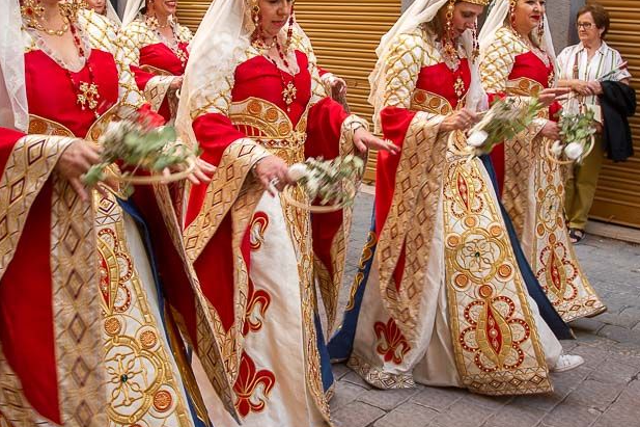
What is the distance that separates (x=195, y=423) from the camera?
291 cm

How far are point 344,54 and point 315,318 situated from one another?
6150 mm

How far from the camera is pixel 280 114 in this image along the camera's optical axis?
12.8ft

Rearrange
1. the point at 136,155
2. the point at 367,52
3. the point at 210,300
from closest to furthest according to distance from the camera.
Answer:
the point at 136,155, the point at 210,300, the point at 367,52

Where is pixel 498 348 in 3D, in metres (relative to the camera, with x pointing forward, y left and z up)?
(4.40, -0.89, -0.67)

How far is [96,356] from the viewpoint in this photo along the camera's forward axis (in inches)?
102

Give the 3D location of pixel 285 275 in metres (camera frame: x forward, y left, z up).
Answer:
(3.82, 0.15, -0.27)

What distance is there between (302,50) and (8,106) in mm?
1728

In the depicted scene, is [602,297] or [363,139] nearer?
[363,139]

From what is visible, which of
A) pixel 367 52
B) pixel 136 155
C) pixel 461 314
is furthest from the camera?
pixel 367 52

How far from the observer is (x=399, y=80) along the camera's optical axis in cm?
440

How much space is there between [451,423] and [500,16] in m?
2.56

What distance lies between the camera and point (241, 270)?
3.75 m

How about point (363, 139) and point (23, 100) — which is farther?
point (363, 139)

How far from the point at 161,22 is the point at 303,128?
374 centimetres

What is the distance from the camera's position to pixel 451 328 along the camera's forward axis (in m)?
4.51

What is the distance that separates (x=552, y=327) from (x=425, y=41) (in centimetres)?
182

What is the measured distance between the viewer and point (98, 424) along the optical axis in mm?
2592

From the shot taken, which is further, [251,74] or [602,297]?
[602,297]

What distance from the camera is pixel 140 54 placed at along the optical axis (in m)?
6.95

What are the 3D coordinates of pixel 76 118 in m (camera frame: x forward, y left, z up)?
(2.89, 0.82, 0.32)

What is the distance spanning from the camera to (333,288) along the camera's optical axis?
4.39 m

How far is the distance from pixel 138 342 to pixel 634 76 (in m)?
6.09
